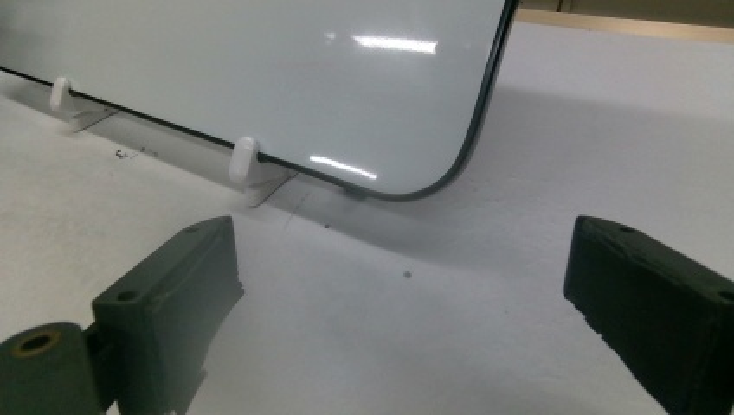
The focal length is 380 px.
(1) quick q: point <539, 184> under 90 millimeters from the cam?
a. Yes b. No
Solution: b
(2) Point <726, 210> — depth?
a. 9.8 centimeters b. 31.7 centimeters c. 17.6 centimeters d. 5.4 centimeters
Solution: c
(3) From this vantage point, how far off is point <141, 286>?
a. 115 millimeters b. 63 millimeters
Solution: b
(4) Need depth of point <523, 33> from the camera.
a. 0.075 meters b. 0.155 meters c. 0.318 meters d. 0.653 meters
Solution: c
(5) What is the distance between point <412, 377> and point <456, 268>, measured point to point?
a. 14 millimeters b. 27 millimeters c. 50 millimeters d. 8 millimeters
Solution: c
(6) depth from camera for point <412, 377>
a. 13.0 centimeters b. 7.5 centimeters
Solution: a
